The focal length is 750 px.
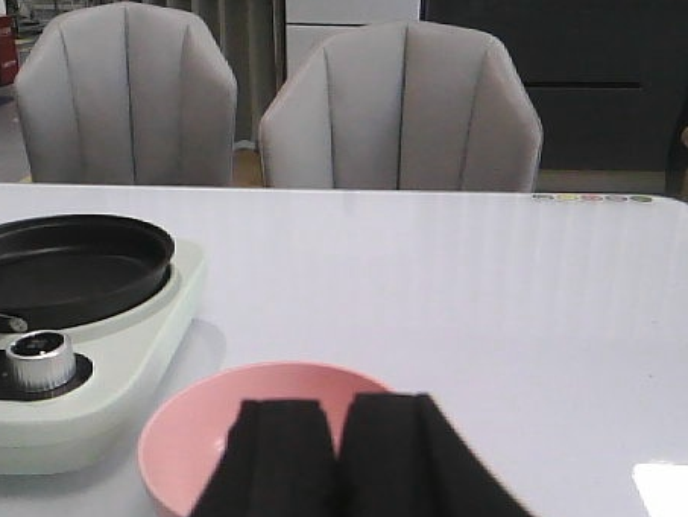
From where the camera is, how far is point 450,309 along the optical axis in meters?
0.613

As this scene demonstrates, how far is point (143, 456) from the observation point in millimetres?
329

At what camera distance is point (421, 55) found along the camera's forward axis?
134.4 cm

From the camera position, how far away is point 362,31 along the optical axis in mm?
1357

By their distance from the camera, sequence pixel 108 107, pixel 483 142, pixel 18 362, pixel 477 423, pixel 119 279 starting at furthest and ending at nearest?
pixel 108 107 → pixel 483 142 → pixel 119 279 → pixel 477 423 → pixel 18 362

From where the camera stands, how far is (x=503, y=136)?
1.248 m

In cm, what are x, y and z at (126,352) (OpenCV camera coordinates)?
(-12.2, 5.3, 41.9)

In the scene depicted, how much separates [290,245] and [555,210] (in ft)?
1.020

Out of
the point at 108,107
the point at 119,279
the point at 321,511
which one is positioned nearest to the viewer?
the point at 321,511

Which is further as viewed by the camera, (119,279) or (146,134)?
(146,134)

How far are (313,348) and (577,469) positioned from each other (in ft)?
0.664

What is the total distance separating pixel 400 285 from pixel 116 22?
4.514ft

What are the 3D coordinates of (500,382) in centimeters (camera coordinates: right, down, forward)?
(10.5, 8.4, 51.1)

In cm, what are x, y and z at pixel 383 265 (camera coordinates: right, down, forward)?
(3.7, 0.6, 70.0)

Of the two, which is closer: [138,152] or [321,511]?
[321,511]

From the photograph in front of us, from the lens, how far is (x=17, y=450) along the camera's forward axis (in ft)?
1.196

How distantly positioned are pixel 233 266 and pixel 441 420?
0.598m

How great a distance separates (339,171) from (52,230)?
83.6 centimetres

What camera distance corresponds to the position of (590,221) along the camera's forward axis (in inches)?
32.15

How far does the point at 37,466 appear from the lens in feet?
1.218

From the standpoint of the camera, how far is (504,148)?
1246mm

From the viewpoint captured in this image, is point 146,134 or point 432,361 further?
point 146,134

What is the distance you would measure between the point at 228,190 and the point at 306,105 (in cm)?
44.3
